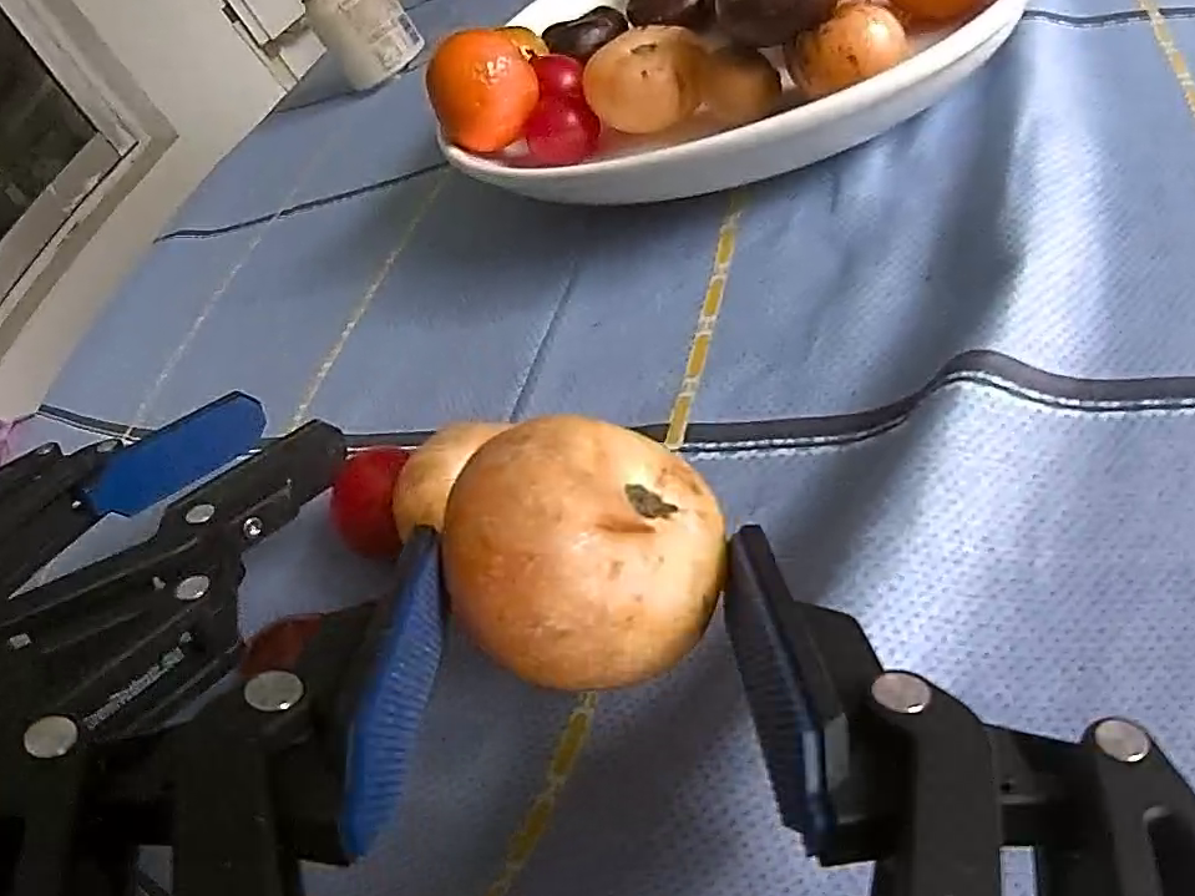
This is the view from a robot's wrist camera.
**Question:** Teleop here, how wide is the orange fruit seen at (481, 79) so I can set the jaws? No need to be exact.
**Answer:** The width across the orange fruit seen at (481, 79) works out to 4 cm.

**Question:** Looking at this photo, what's the depth of the white can? No need to be exact.
**Answer:** The white can appears at a camera distance of 50 cm.

**Question:** Give me the range from the camera to the orange fruit seen at (481, 79). No need to be exact.
**Answer:** In camera coordinates, the orange fruit seen at (481, 79) has a depth of 26 cm.

